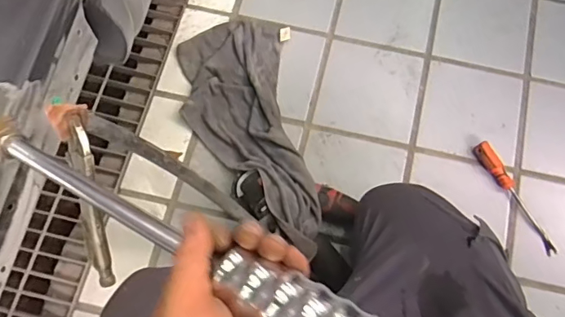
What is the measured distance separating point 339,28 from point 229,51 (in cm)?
24.1

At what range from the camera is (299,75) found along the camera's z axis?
1.000m

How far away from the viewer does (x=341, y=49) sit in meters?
1.024

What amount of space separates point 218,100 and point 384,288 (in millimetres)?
559

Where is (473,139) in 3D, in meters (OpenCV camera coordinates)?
(0.388, -0.038, 0.939)

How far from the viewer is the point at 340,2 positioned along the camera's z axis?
1052 mm

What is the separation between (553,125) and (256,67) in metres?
0.644

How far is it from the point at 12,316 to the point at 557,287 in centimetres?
98.4

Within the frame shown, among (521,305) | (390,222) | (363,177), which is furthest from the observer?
(363,177)

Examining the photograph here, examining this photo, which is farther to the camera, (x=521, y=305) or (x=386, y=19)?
(x=386, y=19)

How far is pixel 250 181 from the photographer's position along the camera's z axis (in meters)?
0.863

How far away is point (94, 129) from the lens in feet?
1.812

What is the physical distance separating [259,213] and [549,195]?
549 millimetres

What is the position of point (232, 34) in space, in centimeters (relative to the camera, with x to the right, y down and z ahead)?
(-10.4, -26.2, 103.6)

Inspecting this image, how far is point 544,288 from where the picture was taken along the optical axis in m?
0.849

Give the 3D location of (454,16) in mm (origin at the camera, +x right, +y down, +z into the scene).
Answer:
(392, -324, 1063)

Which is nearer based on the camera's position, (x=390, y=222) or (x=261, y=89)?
(x=390, y=222)

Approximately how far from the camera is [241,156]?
3.099ft

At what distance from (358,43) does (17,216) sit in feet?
2.375

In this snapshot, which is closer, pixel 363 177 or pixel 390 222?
pixel 390 222

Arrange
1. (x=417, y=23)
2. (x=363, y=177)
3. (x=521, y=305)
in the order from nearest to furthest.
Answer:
(x=521, y=305) → (x=363, y=177) → (x=417, y=23)

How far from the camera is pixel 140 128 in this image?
992 millimetres

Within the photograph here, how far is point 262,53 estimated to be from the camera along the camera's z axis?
1021 mm
